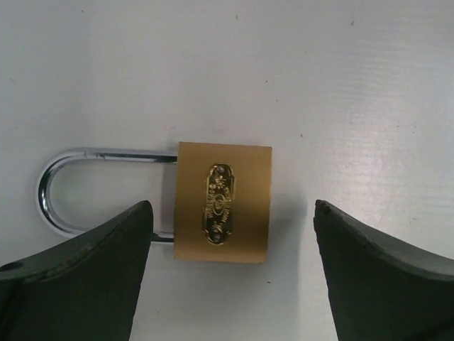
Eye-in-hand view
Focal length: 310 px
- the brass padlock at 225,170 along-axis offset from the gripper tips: 1.2 cm.
